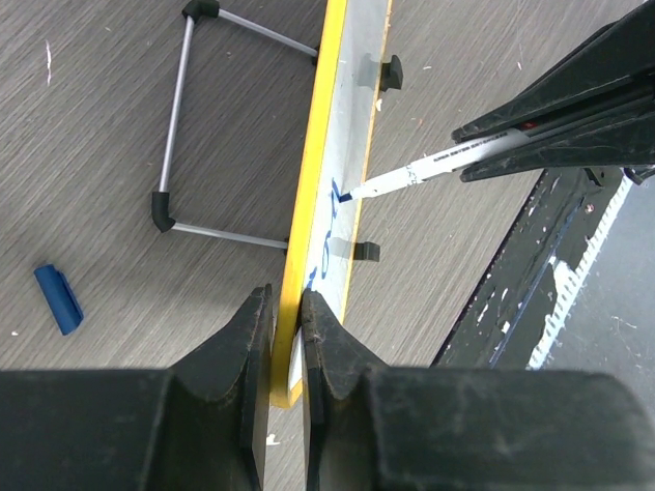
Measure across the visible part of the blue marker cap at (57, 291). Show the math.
Actual span ≈ 4.1 cm
Opposite edges: (45, 265), (75, 329)
Apparent span = √((75 − 45)² + (329 − 265)²) = 71 px
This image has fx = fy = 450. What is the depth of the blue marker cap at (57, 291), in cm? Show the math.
Depth = focal length × actual span / apparent span = 450 × 4.1 / 71 = 26.0 cm
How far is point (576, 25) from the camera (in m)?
0.49
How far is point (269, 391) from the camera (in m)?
0.13
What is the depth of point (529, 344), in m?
0.46
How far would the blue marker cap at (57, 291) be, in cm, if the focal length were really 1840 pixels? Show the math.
Depth = focal length × actual span / apparent span = 1840 × 4.1 / 71 = 106.3 cm
